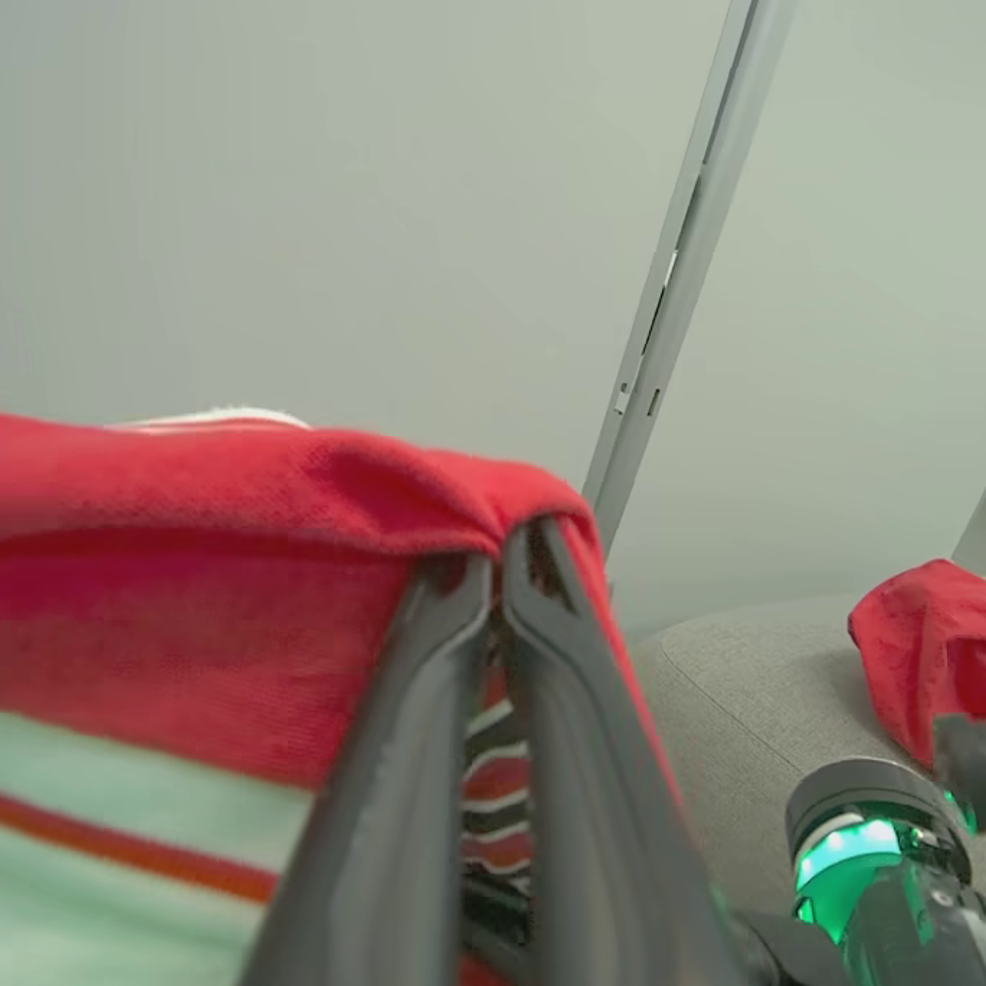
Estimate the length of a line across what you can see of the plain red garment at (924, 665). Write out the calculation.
Actual size ≈ 12.9 cm
Edges: (888, 729), (976, 576)
Size in the image = √((976 − 888)² + (729 − 576)²) = 177 px
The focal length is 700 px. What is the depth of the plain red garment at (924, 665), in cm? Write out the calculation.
Distance = focal length × actual size / size in the image = 700 × 12.9 / 177 = 51.0 cm
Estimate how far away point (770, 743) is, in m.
0.509
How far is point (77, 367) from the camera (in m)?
0.527
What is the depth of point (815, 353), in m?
0.939
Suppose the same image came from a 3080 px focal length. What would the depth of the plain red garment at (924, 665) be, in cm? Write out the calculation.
Distance = focal length × actual size / size in the image = 3080 × 12.9 / 177 = 224.5 cm
